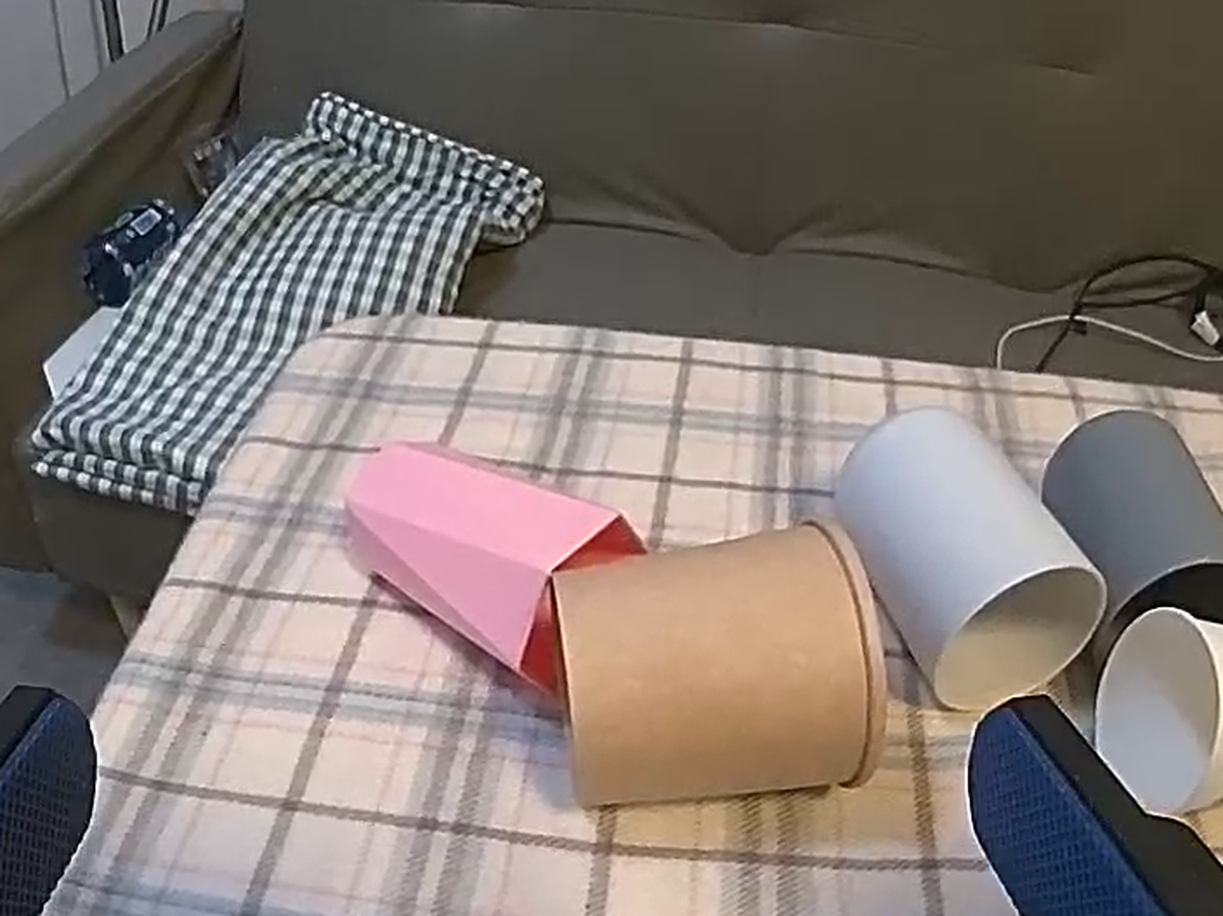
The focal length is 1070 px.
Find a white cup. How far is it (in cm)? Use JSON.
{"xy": [1209, 715], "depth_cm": 28.8}
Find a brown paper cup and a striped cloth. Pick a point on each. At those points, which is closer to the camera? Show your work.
Brown paper cup: pixel (727, 668), depth ≈ 28.7 cm
Striped cloth: pixel (361, 215), depth ≈ 98.0 cm
Depths: 28.7 < 98.0
Answer: brown paper cup
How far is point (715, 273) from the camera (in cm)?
103.5
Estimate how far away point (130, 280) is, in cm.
93.7
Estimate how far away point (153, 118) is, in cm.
104.6
